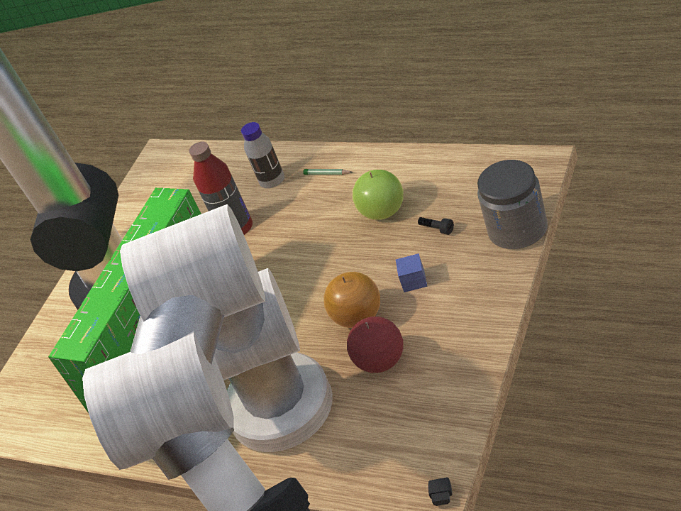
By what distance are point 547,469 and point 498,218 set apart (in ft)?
3.14

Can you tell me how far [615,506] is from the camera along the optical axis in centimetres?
225.0

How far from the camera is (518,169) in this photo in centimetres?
155.9

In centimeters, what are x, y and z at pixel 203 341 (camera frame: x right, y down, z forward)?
(-13.8, 8.6, 114.7)

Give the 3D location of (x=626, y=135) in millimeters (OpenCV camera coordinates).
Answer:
(746, -312, 2980)

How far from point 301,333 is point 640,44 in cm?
198.8

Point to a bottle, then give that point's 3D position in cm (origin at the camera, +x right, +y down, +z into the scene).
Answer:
[218, 184], at (-18.3, -10.5, 170.5)

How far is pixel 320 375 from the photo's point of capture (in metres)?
1.49

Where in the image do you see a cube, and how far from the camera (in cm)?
[411, 272], 157.5 cm

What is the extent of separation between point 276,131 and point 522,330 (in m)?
2.01

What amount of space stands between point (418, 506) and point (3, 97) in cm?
73.8

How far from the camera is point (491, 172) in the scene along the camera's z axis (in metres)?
1.57

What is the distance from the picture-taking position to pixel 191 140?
6.544ft

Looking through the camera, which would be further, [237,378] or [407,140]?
[407,140]

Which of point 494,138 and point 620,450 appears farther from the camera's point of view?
point 494,138

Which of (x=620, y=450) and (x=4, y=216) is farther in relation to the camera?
(x=4, y=216)

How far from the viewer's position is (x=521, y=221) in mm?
1554

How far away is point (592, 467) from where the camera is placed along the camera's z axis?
2325 mm

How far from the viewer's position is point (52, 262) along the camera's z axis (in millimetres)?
1651
